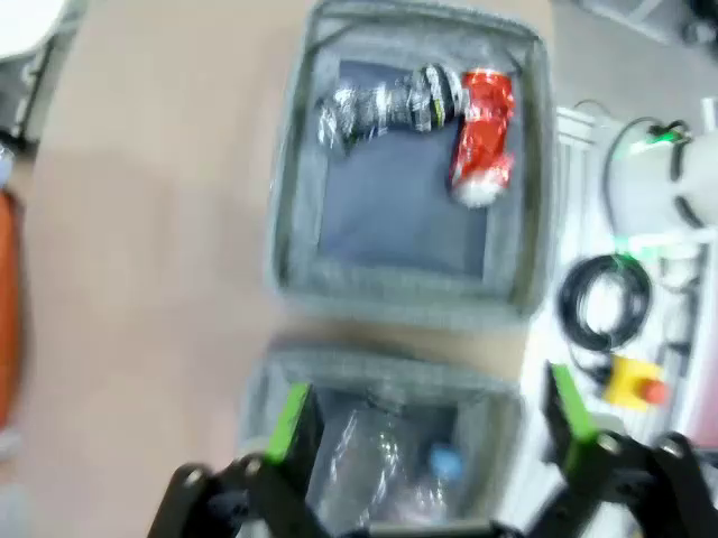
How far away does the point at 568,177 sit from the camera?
51.7 cm

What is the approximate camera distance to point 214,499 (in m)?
0.09

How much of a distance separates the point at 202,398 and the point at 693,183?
589mm

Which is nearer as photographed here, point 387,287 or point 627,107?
point 387,287

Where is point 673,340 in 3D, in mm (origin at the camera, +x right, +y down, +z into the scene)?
(505, 105, 508)

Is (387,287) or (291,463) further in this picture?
(387,287)

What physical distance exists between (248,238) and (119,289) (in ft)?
0.48

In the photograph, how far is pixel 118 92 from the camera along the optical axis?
363 millimetres

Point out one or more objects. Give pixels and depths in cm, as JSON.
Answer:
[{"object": "red can", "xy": [482, 135], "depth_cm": 33.6}, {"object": "plastic bin", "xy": [380, 370], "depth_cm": 29.4}, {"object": "black can", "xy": [388, 100], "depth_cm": 35.3}]

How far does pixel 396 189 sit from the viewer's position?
37.1 centimetres

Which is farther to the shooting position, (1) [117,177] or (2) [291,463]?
(1) [117,177]

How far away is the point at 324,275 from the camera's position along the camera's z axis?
361 millimetres

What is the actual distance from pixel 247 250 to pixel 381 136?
0.545 feet

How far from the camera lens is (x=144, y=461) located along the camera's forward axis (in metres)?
0.36

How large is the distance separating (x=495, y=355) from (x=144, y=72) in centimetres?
47.8

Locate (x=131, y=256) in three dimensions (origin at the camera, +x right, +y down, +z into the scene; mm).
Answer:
(-226, -19, 363)

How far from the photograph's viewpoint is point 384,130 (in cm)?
36.9

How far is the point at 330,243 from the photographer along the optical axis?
0.36 m
